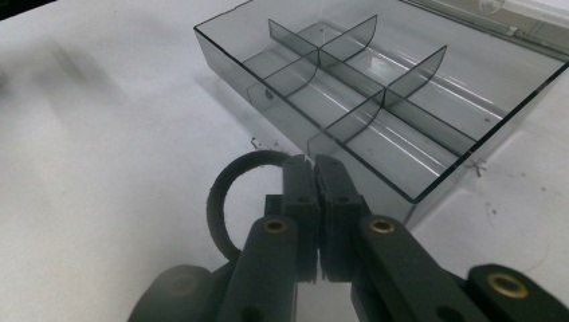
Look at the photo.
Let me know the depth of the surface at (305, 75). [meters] The depth is 0.215 m.
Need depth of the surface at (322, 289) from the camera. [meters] I'd say 0.133 m.
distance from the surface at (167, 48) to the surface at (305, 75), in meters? Roughly 0.140 m.
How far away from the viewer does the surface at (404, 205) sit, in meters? It's roughly 0.109 m from the lens.
